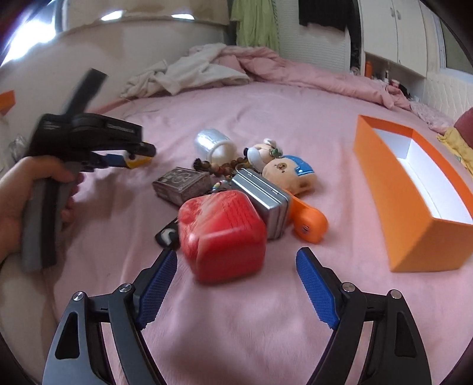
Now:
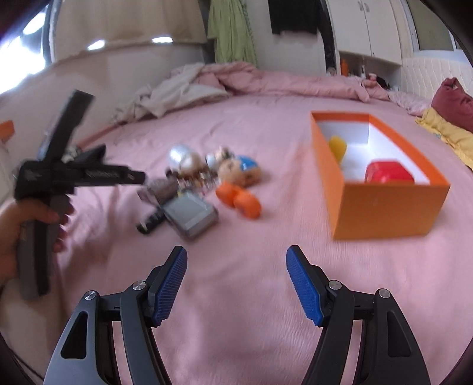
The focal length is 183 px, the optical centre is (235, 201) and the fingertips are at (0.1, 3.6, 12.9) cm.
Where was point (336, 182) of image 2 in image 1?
[414, 211]
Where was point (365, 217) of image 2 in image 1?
[428, 254]
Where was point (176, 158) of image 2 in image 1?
[205, 145]
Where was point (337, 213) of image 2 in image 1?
[409, 246]
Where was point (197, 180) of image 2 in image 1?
[233, 176]
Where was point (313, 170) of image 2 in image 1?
[362, 181]
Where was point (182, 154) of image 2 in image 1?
[214, 141]
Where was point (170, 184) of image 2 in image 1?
[199, 179]
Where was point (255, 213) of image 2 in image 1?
[320, 236]
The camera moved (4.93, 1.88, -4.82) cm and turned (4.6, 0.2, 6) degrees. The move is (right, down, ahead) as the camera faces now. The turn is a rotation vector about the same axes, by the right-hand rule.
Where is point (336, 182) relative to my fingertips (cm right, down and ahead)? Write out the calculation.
Match in image 1: (414, 211)
Lens distortion: too large to triangulate
Depth by eye ≈ 13.3 cm
Right of the camera ≈ 8.3 cm
Down from the camera ≈ -1.5 cm
Offset = (right, down, depth) − fingertips = (8.3, -1.5, 13.3) − (0.1, 3.6, 12.9) = (8.2, -5.1, 0.4) cm
Between the fingers? no
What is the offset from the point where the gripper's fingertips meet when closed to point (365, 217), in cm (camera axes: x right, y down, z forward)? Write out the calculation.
Match in image 1: (428, 254)
Lens distortion: too large to triangulate
Depth by eye ≈ 12.3 cm
Right of the camera ≈ 10.7 cm
Down from the camera ≈ 1.4 cm
Offset = (right, down, depth) − fingertips = (10.7, 1.4, 12.3) − (0.1, 3.6, 12.9) = (10.6, -2.2, -0.6) cm
Between the fingers? no
